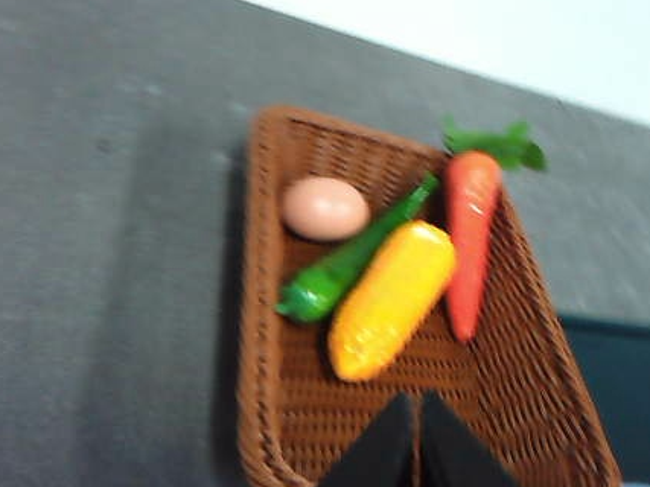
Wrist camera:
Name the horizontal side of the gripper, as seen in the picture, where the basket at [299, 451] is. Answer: left
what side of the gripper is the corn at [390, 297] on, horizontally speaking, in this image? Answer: left
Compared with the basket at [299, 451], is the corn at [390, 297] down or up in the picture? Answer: up
